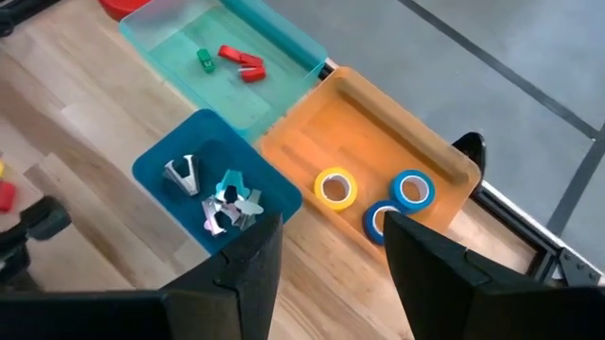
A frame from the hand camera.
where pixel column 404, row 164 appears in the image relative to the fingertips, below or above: Above
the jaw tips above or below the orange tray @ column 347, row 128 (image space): Below
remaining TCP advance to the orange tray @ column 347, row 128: 0.387 m
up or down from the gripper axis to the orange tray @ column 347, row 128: Down
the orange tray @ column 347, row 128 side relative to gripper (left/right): Right
